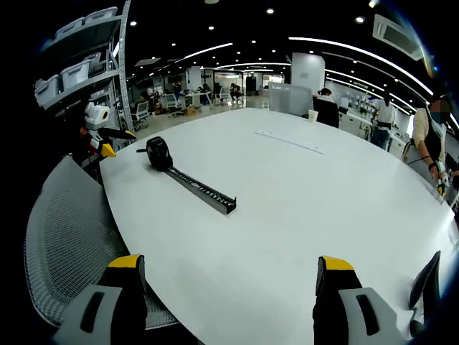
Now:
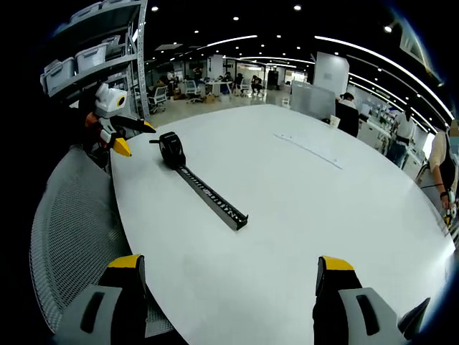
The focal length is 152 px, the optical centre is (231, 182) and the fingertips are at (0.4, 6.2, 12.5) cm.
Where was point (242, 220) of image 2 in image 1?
[231, 203]
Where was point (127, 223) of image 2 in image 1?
[121, 224]
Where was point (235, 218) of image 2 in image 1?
[224, 202]
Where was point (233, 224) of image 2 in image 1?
[223, 209]
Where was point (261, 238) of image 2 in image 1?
[252, 219]
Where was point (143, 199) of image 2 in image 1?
[134, 200]
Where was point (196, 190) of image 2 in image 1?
[185, 185]
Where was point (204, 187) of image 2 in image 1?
[192, 181]
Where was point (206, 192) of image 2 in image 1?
[194, 185]
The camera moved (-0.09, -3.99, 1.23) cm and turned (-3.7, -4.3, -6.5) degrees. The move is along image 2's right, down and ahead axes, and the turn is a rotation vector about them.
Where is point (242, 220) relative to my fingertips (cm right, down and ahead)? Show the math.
In image 1: (231, 203)
Lens distortion: small
With the camera's turn undone = (231, 203) rotated by (3.7, 4.3, 6.5) degrees = (241, 194)
Disparity in y = 194 - 220 = -26 px
Pixels from centre = 194 - 182 = 12 px
Depth = (focal length * move down - pixels from centre * move ahead) / disparity = (152 * (-3.99) - 12 * 1.23) / (-26) = (-606.48 - 14.76) / (-26) = -621.24 / (-26) = 23.9 cm
Right of the camera = (x - centre x) * depth / focal length = (242 - 231) * 23.9 / 152 = 1.7 cm
Down from the camera = (y - centre y) * depth / focal length = (220 - 182) * 23.9 / 152 = 6.0 cm
Offset = (right, down, depth) - fingertips = (1.7, 6.0, 23.9) - (0.4, 6.2, 12.5) = (1.3, -0.2, 11.4) cm
Would the fingertips close on that exact spot? no
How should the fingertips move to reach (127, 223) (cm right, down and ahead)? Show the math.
In image 1: (121, 224)
Lens distortion: too large to triangulate
Depth ~ 24.1 cm
Right of the camera ~ -20.5 cm
Down from the camera ~ 8.1 cm
Offset = (right, down, depth) - fingertips = (-20.5, 8.1, 24.1) - (0.4, 6.2, 12.5) = (-20.9, 1.9, 11.6) cm
Would the fingertips close on that exact spot? no
